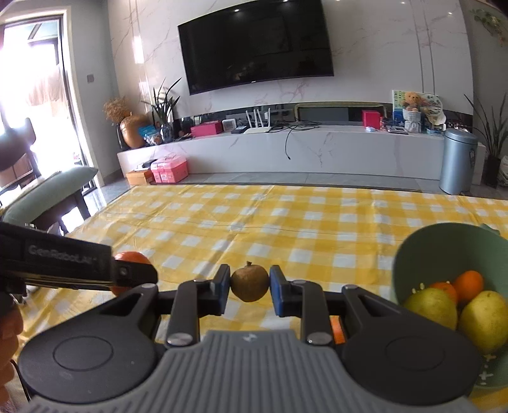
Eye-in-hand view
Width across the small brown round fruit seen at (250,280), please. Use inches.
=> 0.9 in
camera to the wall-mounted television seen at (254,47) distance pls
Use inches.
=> 57.6 in
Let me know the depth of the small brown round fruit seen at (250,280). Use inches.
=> 4.9 in
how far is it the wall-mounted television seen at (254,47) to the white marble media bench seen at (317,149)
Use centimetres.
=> 91.0 cm
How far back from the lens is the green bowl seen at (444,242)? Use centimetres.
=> 19.7 cm
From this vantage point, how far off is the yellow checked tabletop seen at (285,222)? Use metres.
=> 0.401 m
